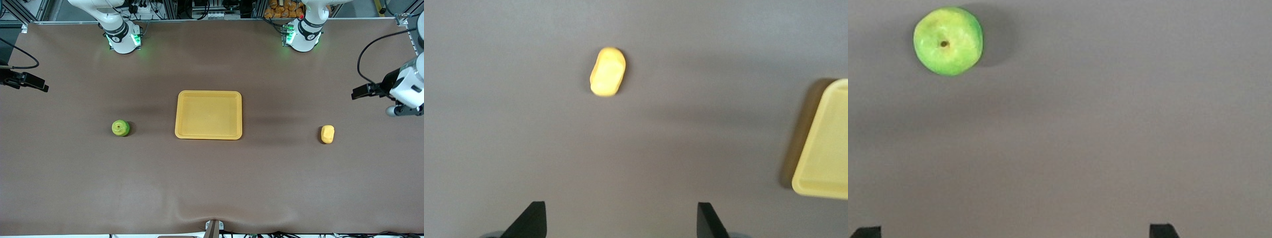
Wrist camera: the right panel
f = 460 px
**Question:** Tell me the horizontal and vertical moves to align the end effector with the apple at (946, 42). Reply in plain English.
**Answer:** The sideways and vertical offset from the gripper's axis to the apple at (946, 42) is 0.098 m left and 0.048 m up.

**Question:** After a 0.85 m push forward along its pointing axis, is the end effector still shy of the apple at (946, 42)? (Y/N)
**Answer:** N.

